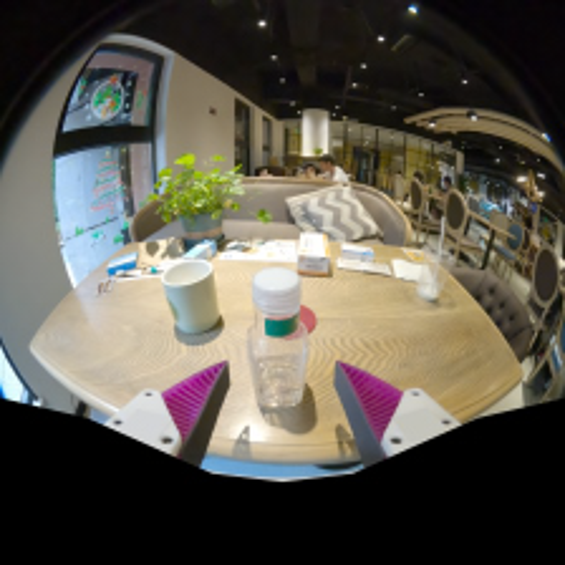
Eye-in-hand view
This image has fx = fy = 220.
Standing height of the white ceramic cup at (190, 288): 9.7 centimetres
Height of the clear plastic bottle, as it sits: 16.2 centimetres
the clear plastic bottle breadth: 5.3 centimetres
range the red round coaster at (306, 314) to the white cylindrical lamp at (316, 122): 550.0 centimetres
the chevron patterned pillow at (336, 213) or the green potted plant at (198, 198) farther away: the chevron patterned pillow
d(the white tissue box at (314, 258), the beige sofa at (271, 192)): 119.5 centimetres
